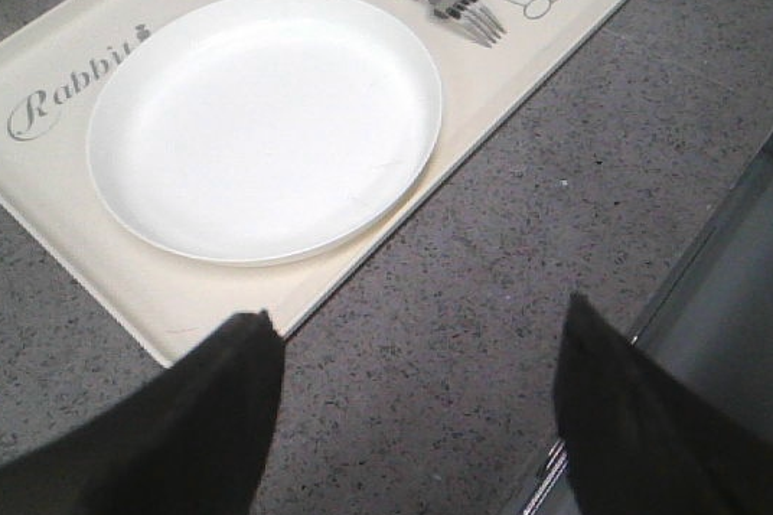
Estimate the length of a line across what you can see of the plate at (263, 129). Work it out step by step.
Actual size ≈ 18.4 cm
Edge pixels: (90, 171), (441, 84)
Size in the image = sqrt((441 - 90)^2 + (171 - 84)^2) = 362 px
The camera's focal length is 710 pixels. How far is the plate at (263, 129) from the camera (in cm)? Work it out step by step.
Depth = focal length * actual size / size in the image = 710 * 18.4 / 362 = 36.1 cm
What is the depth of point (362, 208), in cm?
34.9
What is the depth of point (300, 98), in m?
0.394
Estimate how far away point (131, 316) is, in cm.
32.5
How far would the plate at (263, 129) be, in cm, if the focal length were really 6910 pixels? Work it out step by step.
Depth = focal length * actual size / size in the image = 6910 * 18.4 / 362 = 351.2 cm
